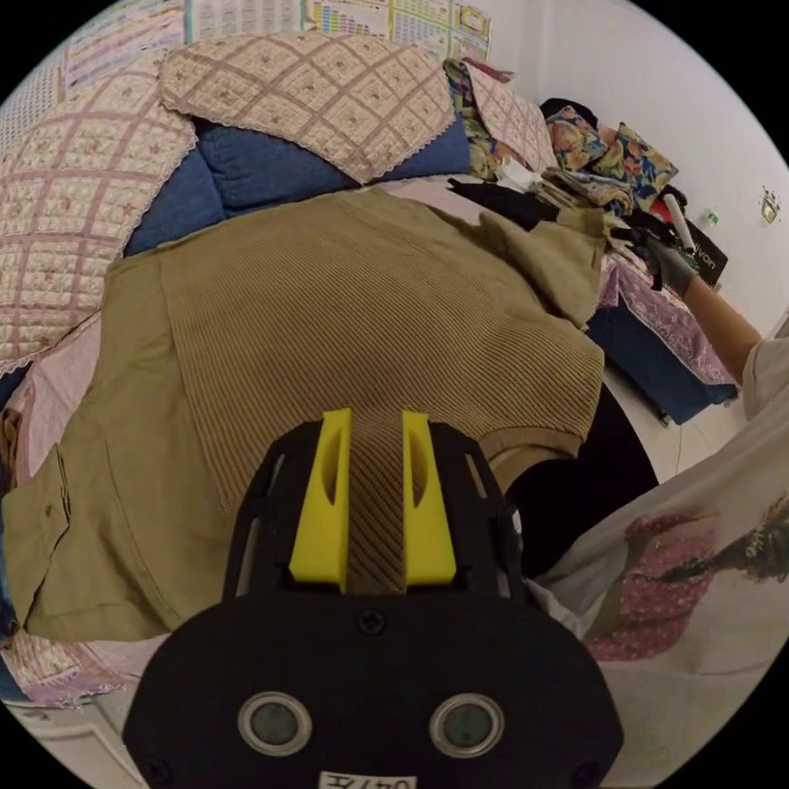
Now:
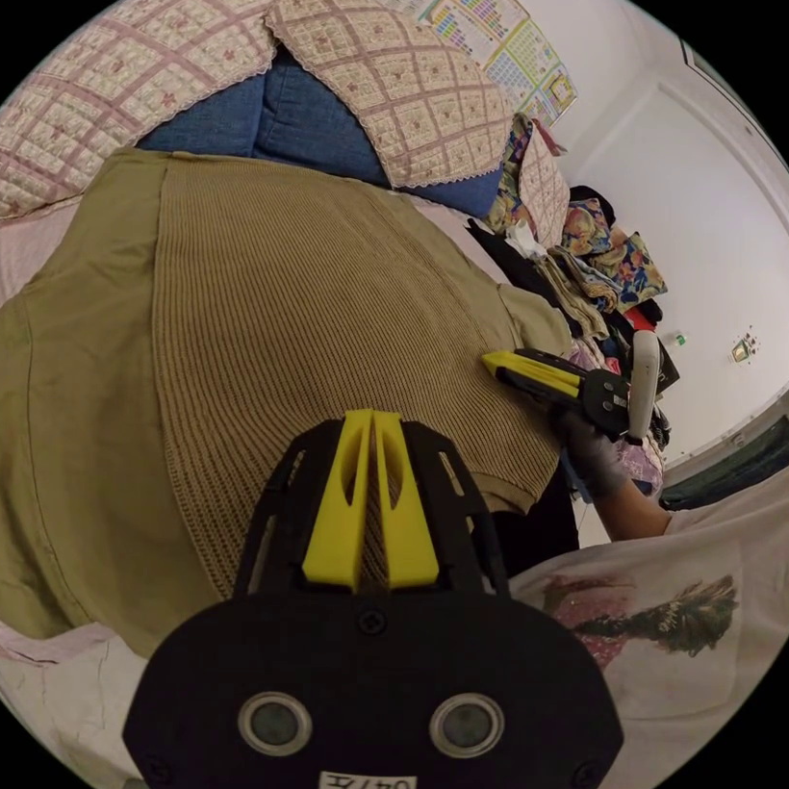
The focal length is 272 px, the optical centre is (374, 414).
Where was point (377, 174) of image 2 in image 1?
[342, 180]
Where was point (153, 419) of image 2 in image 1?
[201, 459]
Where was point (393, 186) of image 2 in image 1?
[362, 183]
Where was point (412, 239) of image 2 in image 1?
[392, 225]
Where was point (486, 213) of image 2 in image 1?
[468, 165]
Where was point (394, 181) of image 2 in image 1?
[360, 178]
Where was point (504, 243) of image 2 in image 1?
[496, 187]
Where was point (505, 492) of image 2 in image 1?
[545, 439]
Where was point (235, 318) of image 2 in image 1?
[247, 364]
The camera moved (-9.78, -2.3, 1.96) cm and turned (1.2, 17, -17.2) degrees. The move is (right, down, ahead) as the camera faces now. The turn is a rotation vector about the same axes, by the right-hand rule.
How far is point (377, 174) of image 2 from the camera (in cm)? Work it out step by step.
Same point in image 1: (342, 180)
Lens distortion: too large to triangulate
Depth by eye ≈ 77.5 cm
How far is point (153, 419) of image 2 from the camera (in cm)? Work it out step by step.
Same point in image 1: (201, 459)
Lens distortion: too large to triangulate
Depth by eye ≈ 20.1 cm
